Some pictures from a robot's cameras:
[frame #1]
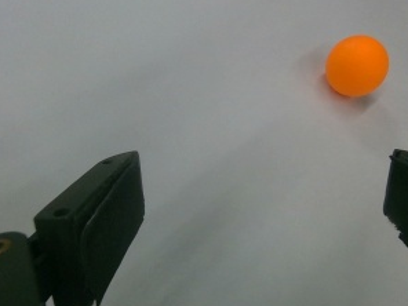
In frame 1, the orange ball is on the right.
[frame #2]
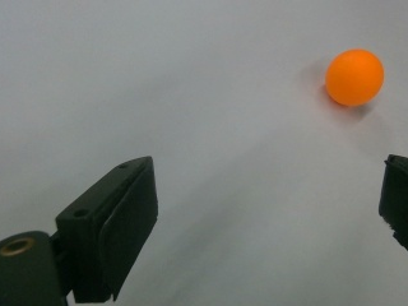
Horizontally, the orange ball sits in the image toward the right.
